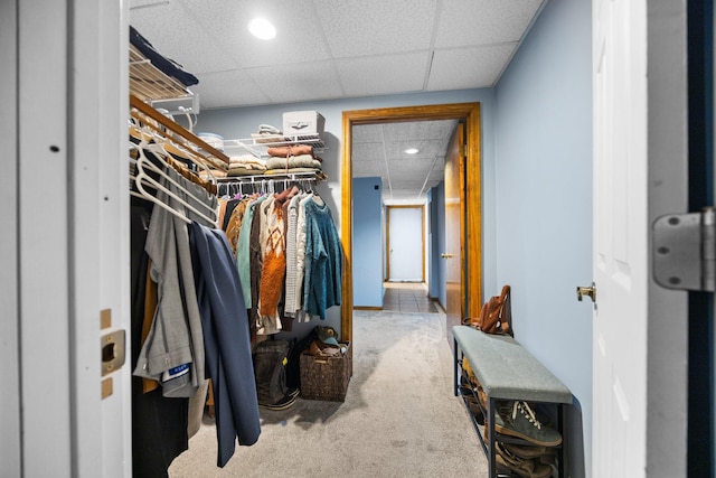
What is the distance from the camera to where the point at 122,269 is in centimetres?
43

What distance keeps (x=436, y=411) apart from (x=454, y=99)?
7.72ft

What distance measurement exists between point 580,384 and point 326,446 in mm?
1305

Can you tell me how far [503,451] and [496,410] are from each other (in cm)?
19

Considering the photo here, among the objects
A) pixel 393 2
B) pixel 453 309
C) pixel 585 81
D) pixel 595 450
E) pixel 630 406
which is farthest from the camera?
pixel 453 309

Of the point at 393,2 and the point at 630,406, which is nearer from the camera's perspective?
the point at 630,406

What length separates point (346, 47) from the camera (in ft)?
5.46

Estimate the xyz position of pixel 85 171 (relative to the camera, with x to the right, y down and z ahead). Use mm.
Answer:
(-397, -98, 388)

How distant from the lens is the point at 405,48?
5.51 feet

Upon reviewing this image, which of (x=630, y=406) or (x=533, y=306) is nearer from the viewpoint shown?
(x=630, y=406)

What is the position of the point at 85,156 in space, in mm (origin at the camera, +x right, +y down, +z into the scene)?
(-397, -121, 388)

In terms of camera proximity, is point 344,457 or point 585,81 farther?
point 344,457

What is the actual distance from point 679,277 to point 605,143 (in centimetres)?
52

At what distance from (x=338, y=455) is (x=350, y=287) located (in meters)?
1.14

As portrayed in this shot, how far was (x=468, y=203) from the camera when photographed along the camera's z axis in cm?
220

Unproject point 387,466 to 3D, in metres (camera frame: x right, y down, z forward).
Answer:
(0.15, 1.17, 1.37)

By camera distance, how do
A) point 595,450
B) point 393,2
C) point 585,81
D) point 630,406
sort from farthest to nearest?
1. point 393,2
2. point 585,81
3. point 595,450
4. point 630,406

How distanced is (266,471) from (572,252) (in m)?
1.79

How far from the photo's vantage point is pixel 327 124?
2312 millimetres

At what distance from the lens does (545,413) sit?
134 centimetres

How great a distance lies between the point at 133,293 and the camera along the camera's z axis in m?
0.73

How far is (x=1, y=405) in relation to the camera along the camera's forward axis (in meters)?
0.35

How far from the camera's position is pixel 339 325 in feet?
7.47
